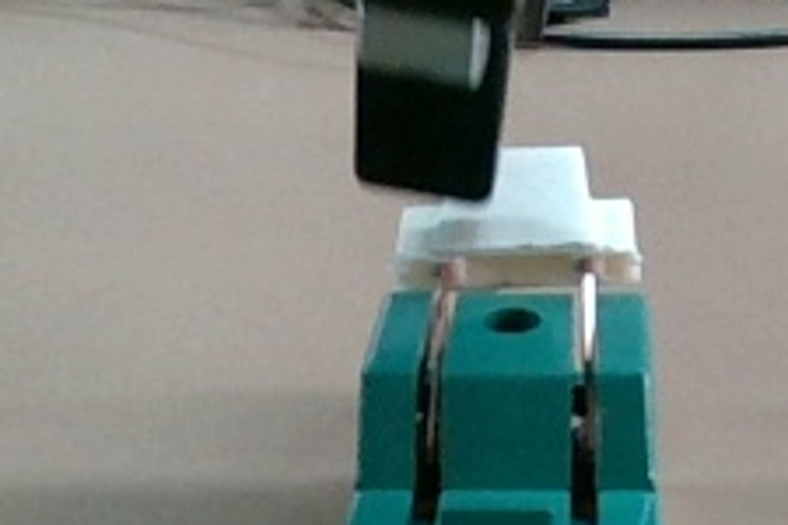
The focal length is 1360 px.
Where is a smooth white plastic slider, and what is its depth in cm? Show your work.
Position in the image: (537, 225)
Edges: (404, 216), (632, 216)
Apparent size = 632 - 404 = 228 px
Physical size ≈ 3.6 cm
Distance from the camera = focal length · physical size / apparent size = 1360 · 3.6 / 228 = 21.5 cm
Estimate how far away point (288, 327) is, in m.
0.307
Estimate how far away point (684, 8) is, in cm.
57.3
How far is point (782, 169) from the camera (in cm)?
39.9
